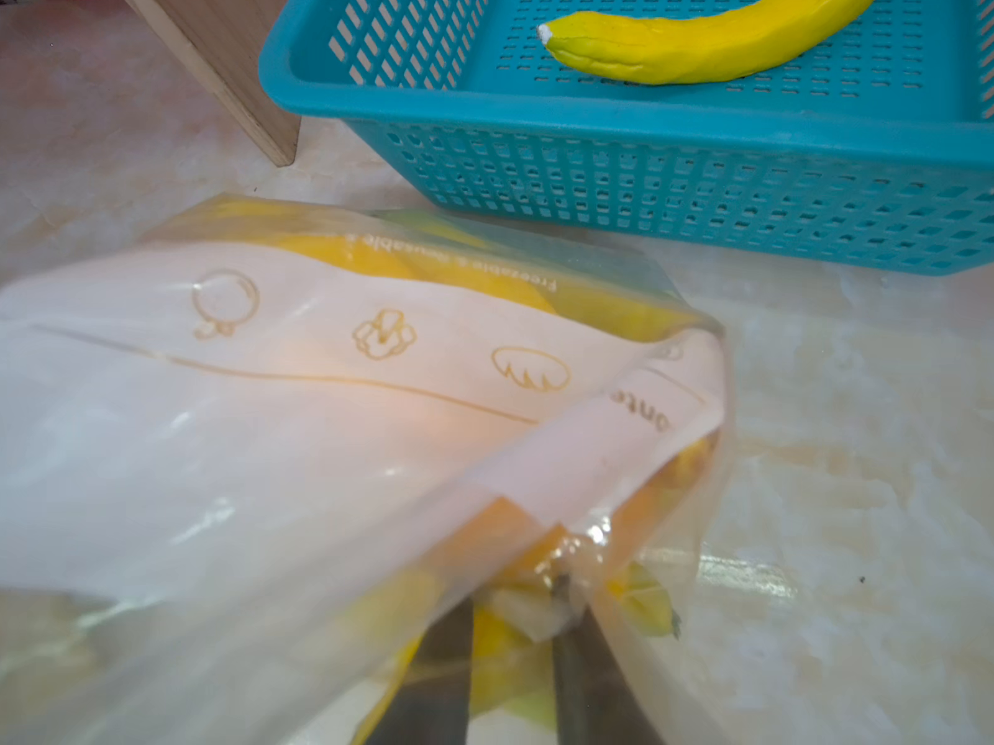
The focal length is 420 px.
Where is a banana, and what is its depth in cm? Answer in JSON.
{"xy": [721, 48], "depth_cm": 23.4}
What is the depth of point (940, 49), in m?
0.24
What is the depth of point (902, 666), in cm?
15.9
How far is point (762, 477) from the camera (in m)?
0.19
